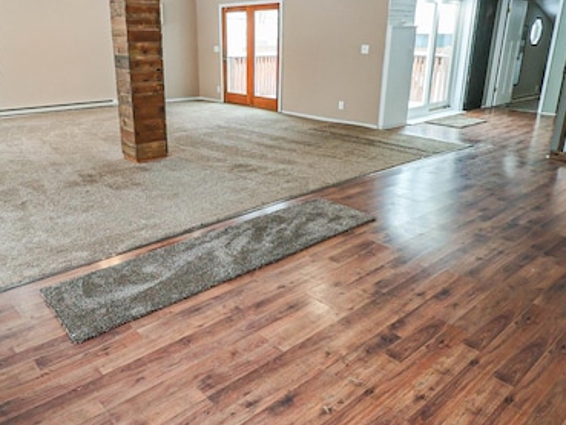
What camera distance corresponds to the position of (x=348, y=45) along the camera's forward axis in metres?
7.43

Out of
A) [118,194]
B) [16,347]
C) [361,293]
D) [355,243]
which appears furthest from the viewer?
[118,194]

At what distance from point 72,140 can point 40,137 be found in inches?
22.6

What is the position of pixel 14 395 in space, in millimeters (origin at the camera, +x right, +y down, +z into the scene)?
(-1116, 758, 1852)

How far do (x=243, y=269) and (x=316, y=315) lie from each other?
0.62m

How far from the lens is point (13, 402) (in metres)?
1.81

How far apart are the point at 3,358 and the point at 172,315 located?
0.81m

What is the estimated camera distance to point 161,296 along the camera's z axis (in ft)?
8.48

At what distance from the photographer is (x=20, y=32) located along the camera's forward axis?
7461mm

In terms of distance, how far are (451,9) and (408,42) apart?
170 cm

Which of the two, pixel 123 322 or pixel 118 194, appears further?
pixel 118 194

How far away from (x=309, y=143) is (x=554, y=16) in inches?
303

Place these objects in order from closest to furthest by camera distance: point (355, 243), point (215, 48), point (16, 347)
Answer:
1. point (16, 347)
2. point (355, 243)
3. point (215, 48)

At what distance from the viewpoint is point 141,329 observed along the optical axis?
2328 millimetres

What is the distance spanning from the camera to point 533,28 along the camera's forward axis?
33.3ft

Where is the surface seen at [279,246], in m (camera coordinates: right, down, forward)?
(-0.03, 0.23, 3.25)

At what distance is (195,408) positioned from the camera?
1861mm

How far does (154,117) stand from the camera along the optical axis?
5.15 m

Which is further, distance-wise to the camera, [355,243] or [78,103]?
[78,103]

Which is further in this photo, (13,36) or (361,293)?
(13,36)

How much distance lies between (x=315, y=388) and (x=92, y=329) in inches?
44.4

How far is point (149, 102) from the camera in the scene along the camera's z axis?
5.05 metres

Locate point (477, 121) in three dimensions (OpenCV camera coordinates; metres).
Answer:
(3.16, -1.50, 8.01)
